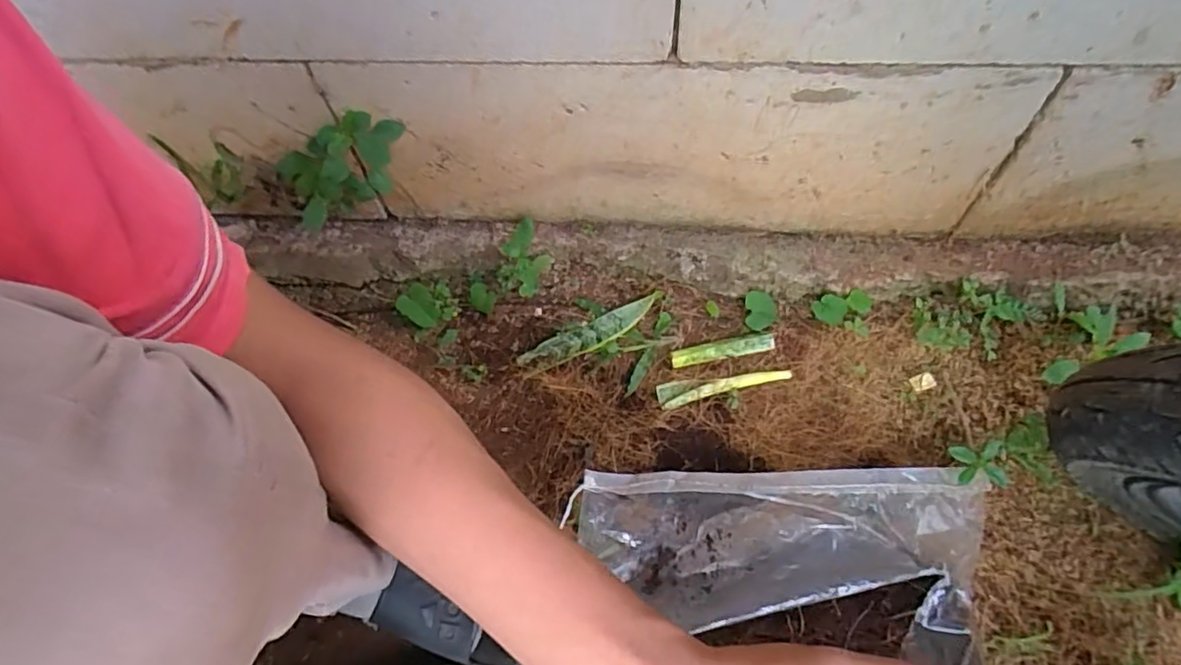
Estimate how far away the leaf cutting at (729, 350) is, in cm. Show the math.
Endpoints: (670, 359), (774, 339)
True span ≈ 10.9 cm
Apparent span = √((774 − 670)² + (359 − 339)²) = 106 px
Focal length ≈ 580 px
Depth = focal length × true span ÷ apparent span = 580 × 10.9 ÷ 106 = 59.6 cm
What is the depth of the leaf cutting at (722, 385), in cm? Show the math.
Endpoints: (659, 403), (788, 370)
True span ≈ 13.4 cm
Apparent span = √((788 − 659)² + (403 − 370)²) = 133 px
Depth = focal length × true span ÷ apparent span = 580 × 13.4 ÷ 133 = 58.4 cm
